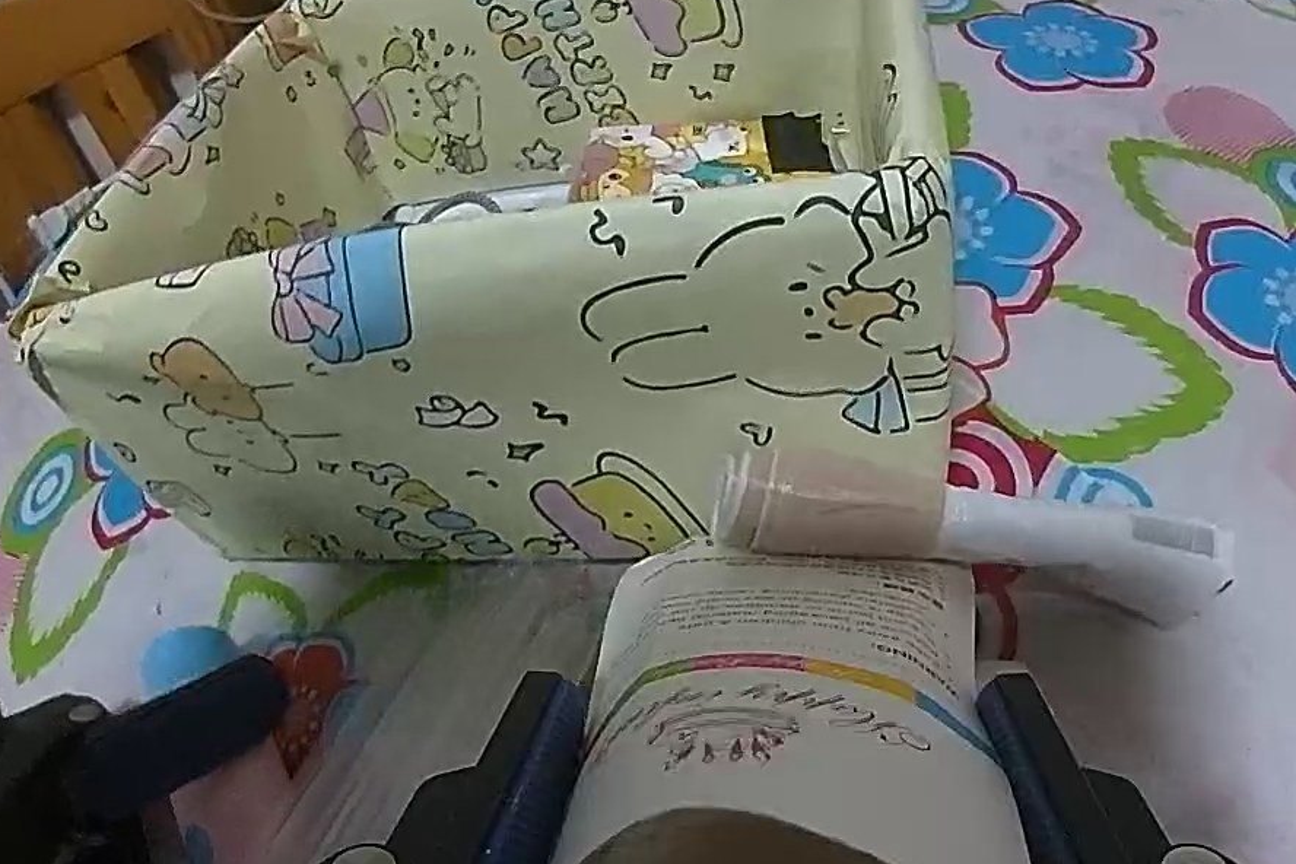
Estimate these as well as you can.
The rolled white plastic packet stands 5.3 cm high.
